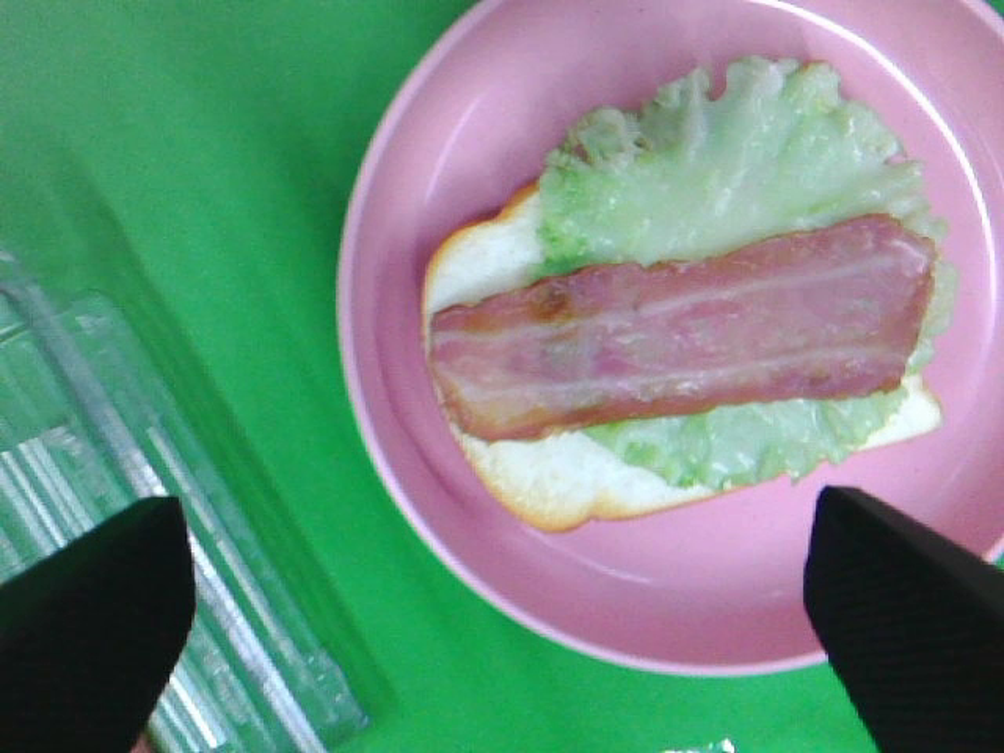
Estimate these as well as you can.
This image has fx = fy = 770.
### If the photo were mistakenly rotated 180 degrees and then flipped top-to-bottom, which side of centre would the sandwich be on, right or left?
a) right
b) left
b

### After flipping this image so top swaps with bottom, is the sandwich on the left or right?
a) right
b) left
a

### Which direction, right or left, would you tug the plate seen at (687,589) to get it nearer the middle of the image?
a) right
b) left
b

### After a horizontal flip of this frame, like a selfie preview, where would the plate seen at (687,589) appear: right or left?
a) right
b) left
b

